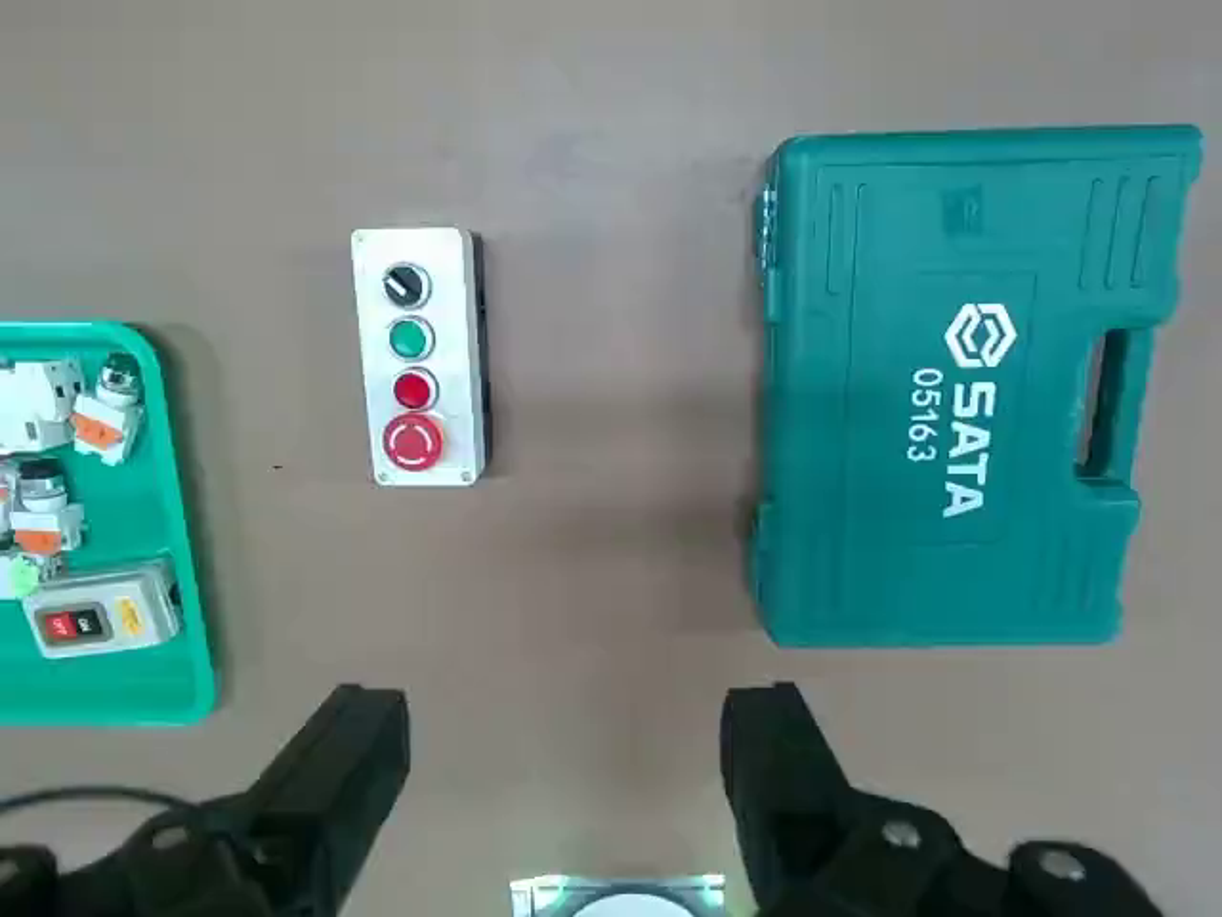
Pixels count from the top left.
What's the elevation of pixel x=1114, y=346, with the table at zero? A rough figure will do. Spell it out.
Thirty-six millimetres
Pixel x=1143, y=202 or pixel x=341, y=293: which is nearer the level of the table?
Pixel x=341, y=293
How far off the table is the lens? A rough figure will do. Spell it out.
Five hundred forty-eight millimetres
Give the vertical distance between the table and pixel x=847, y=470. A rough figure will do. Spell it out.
Seventy millimetres
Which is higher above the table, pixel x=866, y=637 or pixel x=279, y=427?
Pixel x=866, y=637
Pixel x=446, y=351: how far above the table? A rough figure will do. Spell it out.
Sixty-seven millimetres
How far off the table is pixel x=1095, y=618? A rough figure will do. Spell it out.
Seventy millimetres
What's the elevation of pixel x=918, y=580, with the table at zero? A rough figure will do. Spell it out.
Seventy-one millimetres
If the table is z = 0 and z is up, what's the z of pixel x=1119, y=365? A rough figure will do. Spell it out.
Forty millimetres
